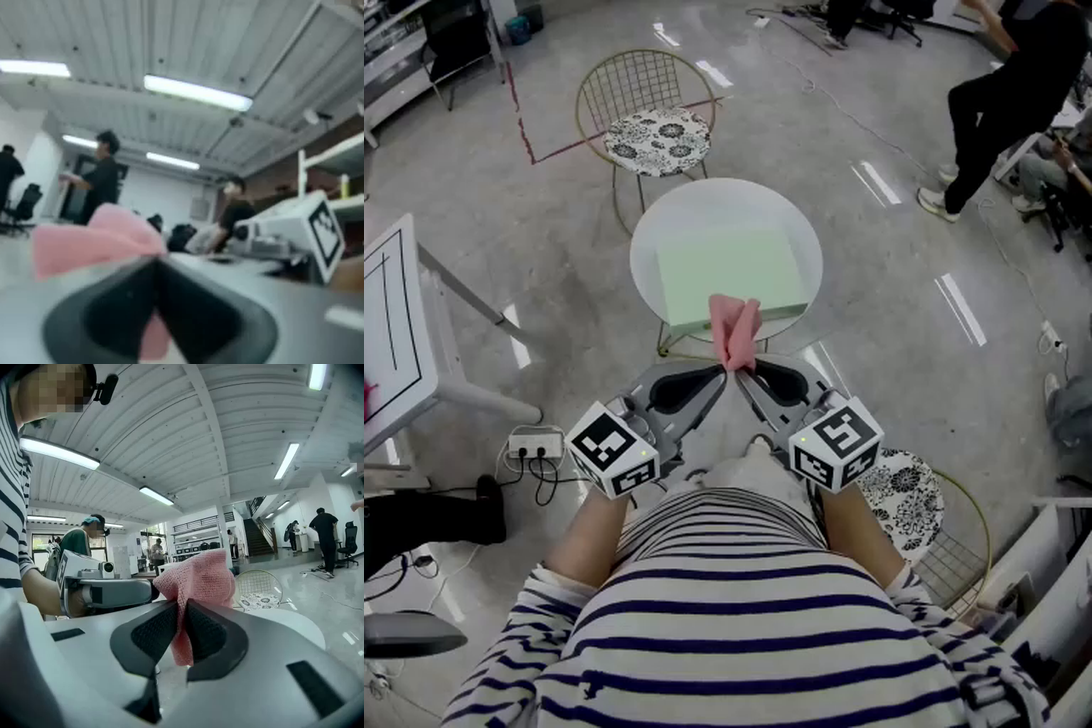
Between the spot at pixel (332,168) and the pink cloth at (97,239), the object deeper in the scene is the spot at pixel (332,168).
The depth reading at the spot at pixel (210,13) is 1.39 m.
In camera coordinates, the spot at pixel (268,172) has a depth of 3.54 m.
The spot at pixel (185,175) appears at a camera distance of 5.07 m.
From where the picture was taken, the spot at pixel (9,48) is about 1.81 m away.
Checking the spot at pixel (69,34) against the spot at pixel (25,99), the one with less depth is the spot at pixel (69,34).
